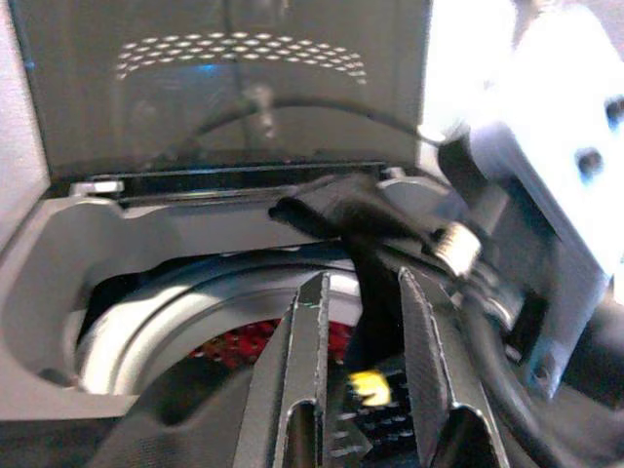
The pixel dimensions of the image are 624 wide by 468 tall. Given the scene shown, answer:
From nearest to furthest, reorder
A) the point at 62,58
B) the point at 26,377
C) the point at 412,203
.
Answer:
the point at 26,377, the point at 62,58, the point at 412,203

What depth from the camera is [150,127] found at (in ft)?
1.412

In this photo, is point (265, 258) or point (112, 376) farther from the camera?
point (265, 258)

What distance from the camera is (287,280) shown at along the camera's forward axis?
1.823 ft

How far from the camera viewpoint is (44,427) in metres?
0.187

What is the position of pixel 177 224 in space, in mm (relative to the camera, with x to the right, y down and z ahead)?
(-157, -10, 452)

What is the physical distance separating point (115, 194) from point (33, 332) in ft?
0.624

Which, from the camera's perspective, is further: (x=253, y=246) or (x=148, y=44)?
(x=253, y=246)

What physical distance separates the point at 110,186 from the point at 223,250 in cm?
14.5

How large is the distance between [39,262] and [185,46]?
0.256m

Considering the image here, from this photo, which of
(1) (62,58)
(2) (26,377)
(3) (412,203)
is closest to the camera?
(2) (26,377)

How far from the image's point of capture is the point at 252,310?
1.865 ft

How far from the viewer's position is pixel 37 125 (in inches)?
15.22

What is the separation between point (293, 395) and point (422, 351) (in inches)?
1.16

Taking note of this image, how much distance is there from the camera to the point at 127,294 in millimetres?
461

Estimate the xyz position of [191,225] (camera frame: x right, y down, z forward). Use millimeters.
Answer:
(-143, -9, 459)

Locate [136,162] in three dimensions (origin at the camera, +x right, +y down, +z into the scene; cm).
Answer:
(-19.9, -7.9, 43.9)

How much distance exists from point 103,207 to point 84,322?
0.380 ft

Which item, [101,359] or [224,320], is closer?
[101,359]

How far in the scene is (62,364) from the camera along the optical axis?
0.282m

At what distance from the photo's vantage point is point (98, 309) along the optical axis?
42.3cm

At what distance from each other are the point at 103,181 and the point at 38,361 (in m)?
0.230

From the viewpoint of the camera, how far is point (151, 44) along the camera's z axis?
403 mm
